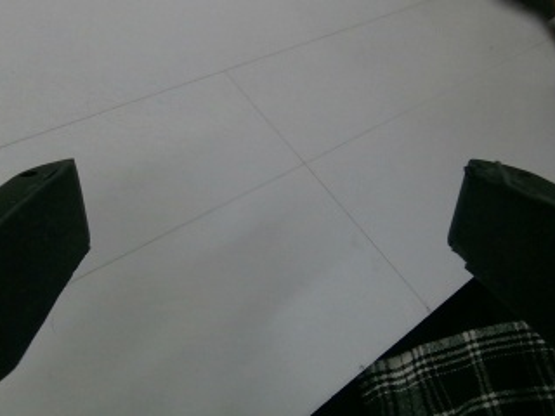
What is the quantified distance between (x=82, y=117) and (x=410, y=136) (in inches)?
8.44

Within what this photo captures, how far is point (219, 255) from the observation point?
0.632 feet

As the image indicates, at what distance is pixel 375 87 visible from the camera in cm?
28.6

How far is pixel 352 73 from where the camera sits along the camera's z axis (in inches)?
11.40

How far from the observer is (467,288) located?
0.225 meters

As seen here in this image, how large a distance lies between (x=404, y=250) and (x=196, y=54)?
0.193m

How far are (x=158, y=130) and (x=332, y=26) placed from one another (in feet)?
0.593

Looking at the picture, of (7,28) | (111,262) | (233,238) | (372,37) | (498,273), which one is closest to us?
(498,273)

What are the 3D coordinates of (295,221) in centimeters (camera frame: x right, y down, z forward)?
(1.0, 0.7, 21.3)

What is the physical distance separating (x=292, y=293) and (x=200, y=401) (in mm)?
65

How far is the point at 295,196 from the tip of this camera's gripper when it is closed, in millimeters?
115

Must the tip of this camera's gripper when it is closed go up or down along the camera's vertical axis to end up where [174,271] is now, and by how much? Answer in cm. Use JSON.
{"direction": "down", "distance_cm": 3.6}

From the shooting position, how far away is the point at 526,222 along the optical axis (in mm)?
75

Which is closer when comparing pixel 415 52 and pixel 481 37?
pixel 415 52

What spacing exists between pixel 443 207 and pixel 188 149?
0.160 m

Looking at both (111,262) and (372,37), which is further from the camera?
(372,37)

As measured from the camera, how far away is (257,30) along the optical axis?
294mm

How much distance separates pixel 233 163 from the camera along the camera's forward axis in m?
0.224

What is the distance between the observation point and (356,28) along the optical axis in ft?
1.054

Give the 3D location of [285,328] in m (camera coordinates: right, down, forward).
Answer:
(0.003, 0.058, 0.181)

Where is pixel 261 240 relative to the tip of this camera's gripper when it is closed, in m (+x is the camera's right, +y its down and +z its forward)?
(-0.004, 0.022, 0.095)

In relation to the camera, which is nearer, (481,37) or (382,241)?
(382,241)

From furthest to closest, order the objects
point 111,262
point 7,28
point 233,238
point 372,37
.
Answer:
point 372,37, point 7,28, point 233,238, point 111,262

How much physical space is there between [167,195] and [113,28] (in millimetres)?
150

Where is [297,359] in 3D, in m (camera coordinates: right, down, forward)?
(0.009, 0.070, 0.175)

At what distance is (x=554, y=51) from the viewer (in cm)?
36.1

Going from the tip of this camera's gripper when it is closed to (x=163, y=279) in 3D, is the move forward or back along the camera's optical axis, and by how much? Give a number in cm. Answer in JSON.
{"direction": "forward", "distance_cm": 7.2}
